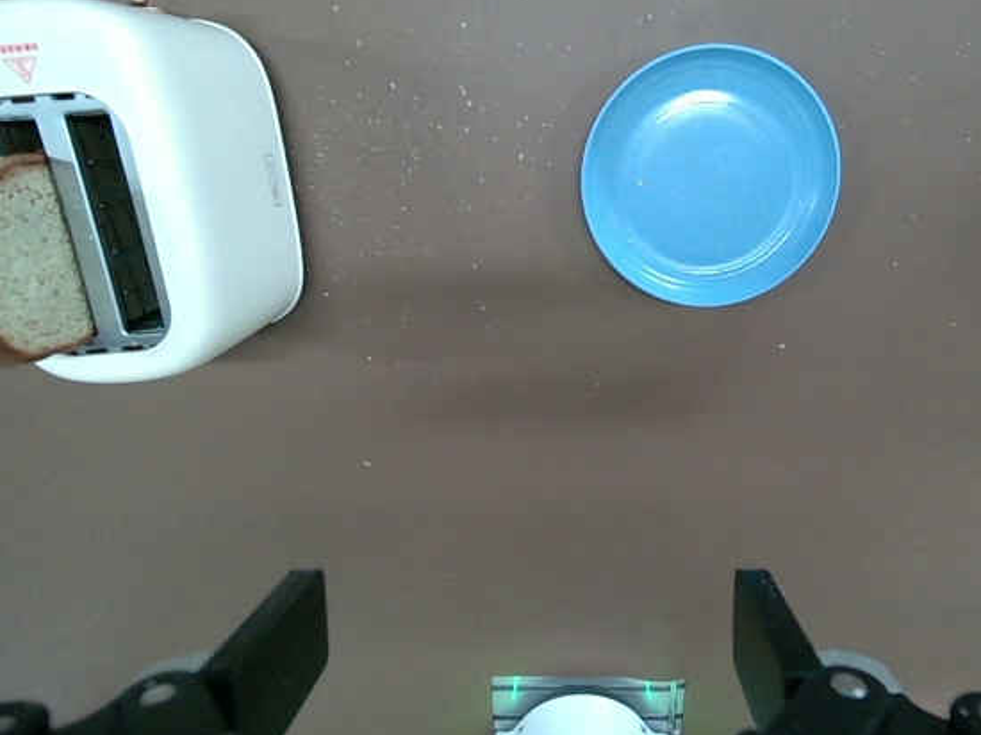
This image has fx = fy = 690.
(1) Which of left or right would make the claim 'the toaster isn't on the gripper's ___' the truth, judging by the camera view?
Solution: right
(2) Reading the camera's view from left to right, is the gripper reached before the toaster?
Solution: no
